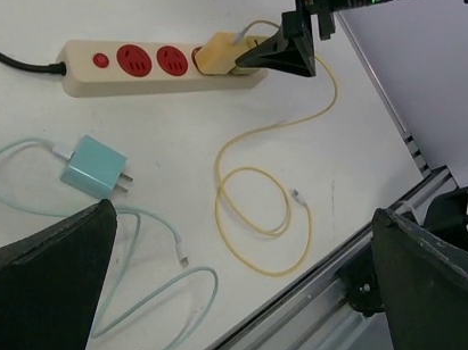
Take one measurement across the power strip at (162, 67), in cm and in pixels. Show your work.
Real size ~ 5.2 cm
Opposite edges: (162, 43), (162, 92)
Apparent size = 92 - 43 = 49 px
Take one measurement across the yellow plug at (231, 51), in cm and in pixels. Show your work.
Real size ~ 4.2 cm
Opposite edges: (231, 33), (231, 72)
Apparent size = 72 - 33 = 39 px
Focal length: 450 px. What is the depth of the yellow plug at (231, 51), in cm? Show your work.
Depth = focal length * real size / apparent size = 450 * 4.2 / 39 = 48.5 cm
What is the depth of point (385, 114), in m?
0.768
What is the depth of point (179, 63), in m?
0.480
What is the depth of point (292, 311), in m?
0.493
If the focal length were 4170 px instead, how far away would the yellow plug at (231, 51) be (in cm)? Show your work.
Depth = focal length * real size / apparent size = 4170 * 4.2 / 39 = 449.1 cm
